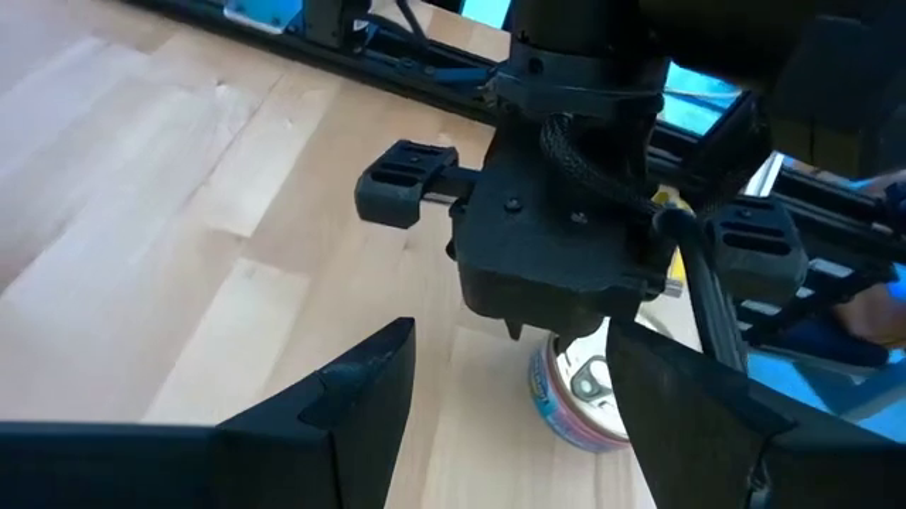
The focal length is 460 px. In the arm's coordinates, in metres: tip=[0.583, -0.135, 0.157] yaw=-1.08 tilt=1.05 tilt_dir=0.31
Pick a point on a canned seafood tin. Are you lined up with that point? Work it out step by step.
Canned seafood tin: at (571, 383)
Spot straight below the gripper: (387, 481)
Gap right in the picture: about 0.089 m
Gap up in the picture: about 0.048 m
Picture right, in the arm's axes = (cos(yaw), sin(yaw)) = (cos(-1.08), sin(-1.08)) = (0.471, -0.882)
Picture up, in the arm's axes = (-sin(yaw), cos(yaw)) = (0.882, 0.471)
Move = gap right * picture right + gap up * picture up = 0.089 * (0.471, -0.882) + 0.048 * (0.882, 0.471) = (0.084, -0.056) m
Goal = tip + move = (0.583, -0.135) + (0.084, -0.056) = (0.667, -0.191) m
Distance to move = sqrt(0.084^2 + (-0.056)^2) = 0.101 m
Lined up (within 0.02 m)? 0.101 >= 0.02, so no
